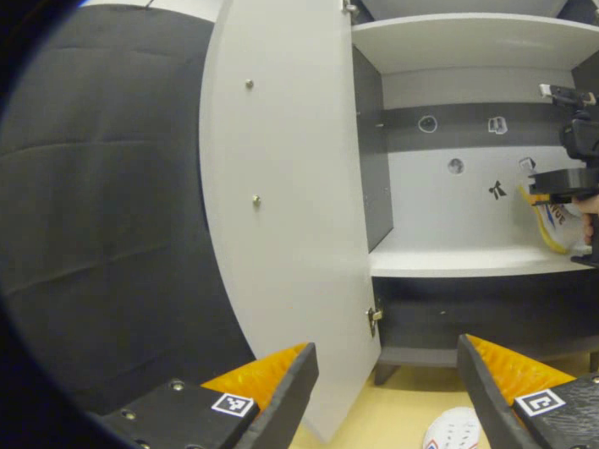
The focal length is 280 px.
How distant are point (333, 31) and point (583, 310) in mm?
758

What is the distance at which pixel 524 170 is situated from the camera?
16.98 inches

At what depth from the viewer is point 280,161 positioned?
0.736 ft

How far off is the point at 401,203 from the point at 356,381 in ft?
1.534

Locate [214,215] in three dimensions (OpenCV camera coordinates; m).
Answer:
(-0.057, -0.006, 0.173)

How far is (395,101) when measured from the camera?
0.561 metres

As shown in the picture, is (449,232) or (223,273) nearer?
(223,273)

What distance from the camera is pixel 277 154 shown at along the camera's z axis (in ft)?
0.722

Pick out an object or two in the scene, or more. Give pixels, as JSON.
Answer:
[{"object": "table", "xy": [362, 444]}]

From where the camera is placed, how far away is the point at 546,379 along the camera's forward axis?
5.8cm

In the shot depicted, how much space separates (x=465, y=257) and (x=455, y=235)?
0.230 meters

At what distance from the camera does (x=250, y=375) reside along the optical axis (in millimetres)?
113

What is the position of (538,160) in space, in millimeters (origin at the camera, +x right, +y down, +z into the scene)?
(515, -163, 406)

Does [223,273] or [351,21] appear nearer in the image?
[223,273]

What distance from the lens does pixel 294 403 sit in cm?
10.2

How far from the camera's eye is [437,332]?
0.450 m

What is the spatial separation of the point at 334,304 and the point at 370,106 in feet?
1.434

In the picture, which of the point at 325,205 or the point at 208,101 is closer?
the point at 208,101
